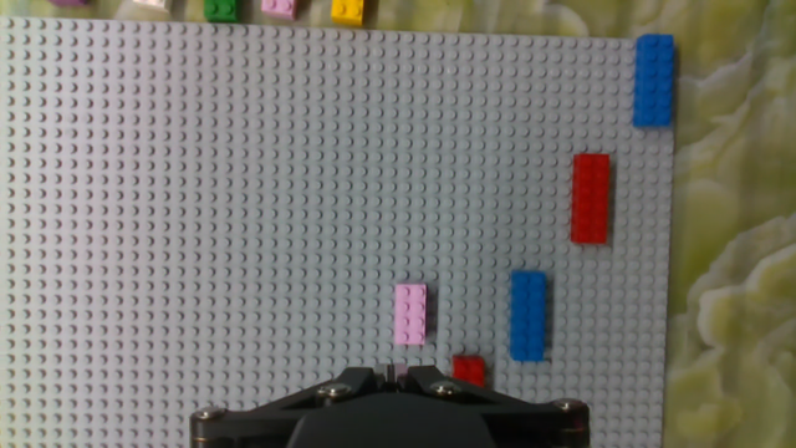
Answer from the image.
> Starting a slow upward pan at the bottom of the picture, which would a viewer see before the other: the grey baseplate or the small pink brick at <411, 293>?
the small pink brick
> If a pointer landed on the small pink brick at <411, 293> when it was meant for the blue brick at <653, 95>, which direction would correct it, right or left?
right
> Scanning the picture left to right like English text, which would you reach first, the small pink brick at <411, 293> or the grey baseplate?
the grey baseplate
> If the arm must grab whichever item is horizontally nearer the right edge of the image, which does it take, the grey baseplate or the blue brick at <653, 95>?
the blue brick
